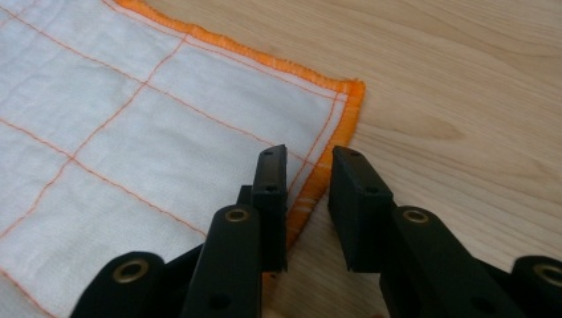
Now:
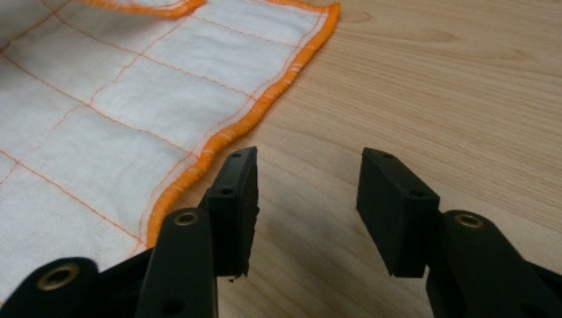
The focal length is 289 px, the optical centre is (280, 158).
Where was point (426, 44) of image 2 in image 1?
[422, 142]
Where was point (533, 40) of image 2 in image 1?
[558, 146]
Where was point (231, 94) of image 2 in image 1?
[153, 215]
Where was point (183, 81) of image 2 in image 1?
[88, 184]
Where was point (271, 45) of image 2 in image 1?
[215, 128]
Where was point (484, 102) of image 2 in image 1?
[493, 252]
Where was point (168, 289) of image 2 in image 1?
on the gripper
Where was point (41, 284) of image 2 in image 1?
on the gripper
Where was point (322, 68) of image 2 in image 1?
hidden
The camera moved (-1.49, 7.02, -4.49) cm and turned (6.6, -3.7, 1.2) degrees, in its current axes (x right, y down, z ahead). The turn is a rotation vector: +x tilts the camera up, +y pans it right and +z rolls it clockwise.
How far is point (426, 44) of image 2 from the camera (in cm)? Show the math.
Same point in image 1: (422, 142)
Lens distortion: small
With the camera's turn undone = (422, 142) rotated by (-6.6, 3.7, -1.2) degrees = (446, 172)
Shift in y = 172 − 44 = 128 px
Pixels from centre = 172 − 158 = 14 px
Depth = (focal length × move down − pixels from centre × move ahead) / shift = (289 × 7.02 − 14 × (-4.49)) / 128 = (2028.78 − (-62.86)) / 128 = 2091.64 / 128 = 16.3 cm
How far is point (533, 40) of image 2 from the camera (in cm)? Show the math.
Same point in image 1: (558, 146)
Lens distortion: small
With the camera's turn undone = (558, 146) rotated by (-6.6, 3.7, -1.2) degrees = (597, 173)
Shift in y = 173 − 40 = 133 px
Pixels from centre = 173 − 158 = 15 px
Depth = (focal length × move down − pixels from centre × move ahead) / shift = (289 × 7.02 − 15 × (-4.49)) / 133 = (2028.78 − (-67.35)) / 133 = 2096.13 / 133 = 15.8 cm
